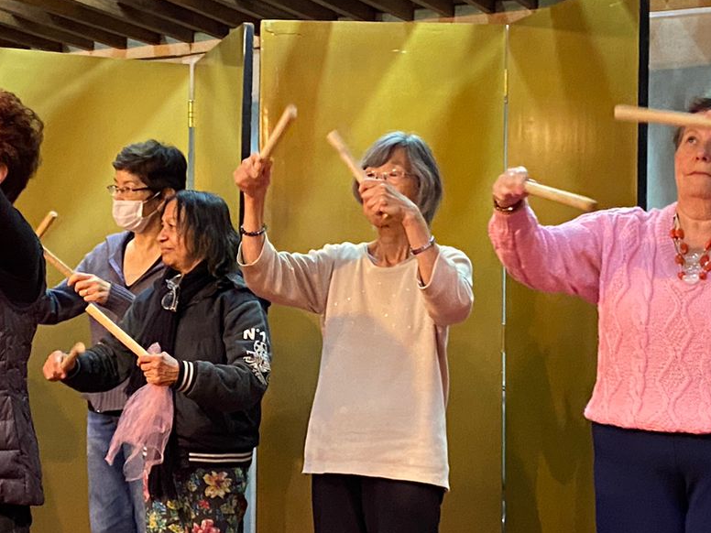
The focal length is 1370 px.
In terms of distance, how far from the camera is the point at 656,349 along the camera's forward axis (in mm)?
2928

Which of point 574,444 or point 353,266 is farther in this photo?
point 574,444

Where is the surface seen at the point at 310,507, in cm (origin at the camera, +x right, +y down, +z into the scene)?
(-16, 87, 488)

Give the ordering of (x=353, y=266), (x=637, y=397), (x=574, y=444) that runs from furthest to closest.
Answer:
(x=574, y=444) → (x=353, y=266) → (x=637, y=397)

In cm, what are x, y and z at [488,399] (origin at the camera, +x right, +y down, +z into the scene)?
(47, 48, 490)

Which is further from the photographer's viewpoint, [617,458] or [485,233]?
[485,233]

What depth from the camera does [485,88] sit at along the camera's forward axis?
16.3 feet

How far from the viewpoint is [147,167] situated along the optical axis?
424 cm

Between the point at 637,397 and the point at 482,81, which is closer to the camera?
the point at 637,397

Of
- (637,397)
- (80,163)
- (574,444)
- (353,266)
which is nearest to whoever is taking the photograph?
(637,397)

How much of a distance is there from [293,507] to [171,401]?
4.37 feet

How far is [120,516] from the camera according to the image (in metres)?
4.38

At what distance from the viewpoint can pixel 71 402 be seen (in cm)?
529

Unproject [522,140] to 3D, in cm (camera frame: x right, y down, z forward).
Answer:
(58, -44, 486)

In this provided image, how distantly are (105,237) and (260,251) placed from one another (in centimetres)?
188

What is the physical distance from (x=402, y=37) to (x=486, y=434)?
4.78 ft

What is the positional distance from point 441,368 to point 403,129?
1736 millimetres

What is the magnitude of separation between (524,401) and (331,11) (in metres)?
2.50

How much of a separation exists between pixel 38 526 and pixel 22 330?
2779mm

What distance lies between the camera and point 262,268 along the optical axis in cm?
342

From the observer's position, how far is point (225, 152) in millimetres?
5052

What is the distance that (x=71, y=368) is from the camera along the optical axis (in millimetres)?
3493

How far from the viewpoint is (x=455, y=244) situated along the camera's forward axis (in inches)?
195
